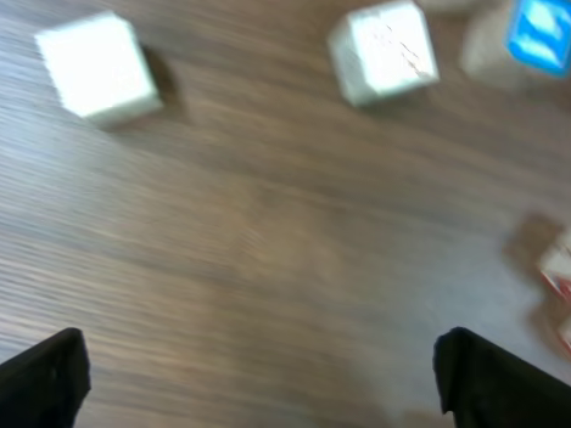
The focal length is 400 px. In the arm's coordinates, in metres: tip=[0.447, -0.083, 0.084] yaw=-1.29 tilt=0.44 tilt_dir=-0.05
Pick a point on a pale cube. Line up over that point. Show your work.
Pale cube: at (90, 50)
Where the gripper would land: (237, 272)
Offset right in the image ≈ -0.057 m
Offset up in the image ≈ 0.089 m
Image right, in the arm's axes = (cos(yaw), sin(yaw)) = (cos(-1.29), sin(-1.29)) = (0.277, -0.961)
Image up, in the arm's axes = (-sin(yaw), cos(yaw)) = (0.961, 0.277)
Move = offset right * image right + offset up * image up = -0.057 * (0.277, -0.961) + 0.089 * (0.961, 0.277) = (0.070, 0.079) m
Target = tip + move = (0.447, -0.083) + (0.070, 0.079) = (0.517, -0.004) m
Distance to move = sqrt(0.070^2 + 0.079^2) = 0.106 m
Already lined up (within 0.02 m)? 0.106 >= 0.02, so no
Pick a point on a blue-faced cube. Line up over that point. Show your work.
Blue-faced cube: at (524, 33)
Where the gripper would land: (237, 272)
Offset right in the image ≈ 0.122 m
Offset up in the image ≈ 0.108 m
Image right, in the arm's axes = (cos(yaw), sin(yaw)) = (cos(-1.29), sin(-1.29)) = (0.277, -0.961)
Image up, in the arm's axes = (-sin(yaw), cos(yaw)) = (0.961, 0.277)
Move = offset right * image right + offset up * image up = 0.122 * (0.277, -0.961) + 0.108 * (0.961, 0.277) = (0.138, -0.087) m
Target = tip + move = (0.447, -0.083) + (0.138, -0.087) = (0.585, -0.170) m
Distance to move = sqrt(0.138^2 + (-0.087)^2) = 0.163 m
Already lined up (within 0.02 m)? 0.163 >= 0.02, so no
